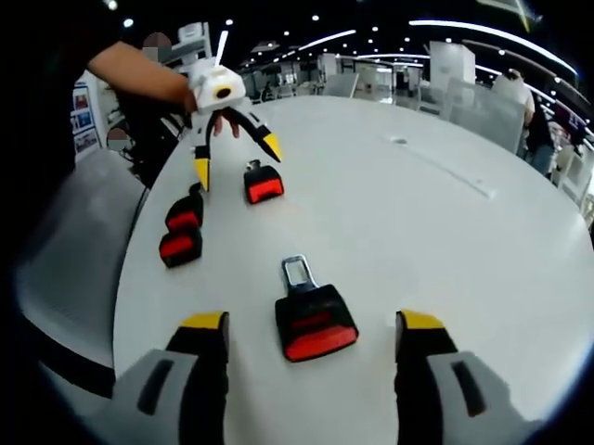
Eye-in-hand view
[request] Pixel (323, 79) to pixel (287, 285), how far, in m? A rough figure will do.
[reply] 6.71 metres.
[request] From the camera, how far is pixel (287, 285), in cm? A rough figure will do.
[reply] 17 centimetres.
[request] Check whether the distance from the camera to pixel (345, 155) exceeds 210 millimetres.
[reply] Yes.
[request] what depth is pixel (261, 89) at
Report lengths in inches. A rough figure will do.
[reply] 195 inches.
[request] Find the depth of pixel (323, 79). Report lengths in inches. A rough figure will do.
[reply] 192 inches.
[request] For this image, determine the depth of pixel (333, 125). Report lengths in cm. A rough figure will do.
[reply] 56 centimetres.
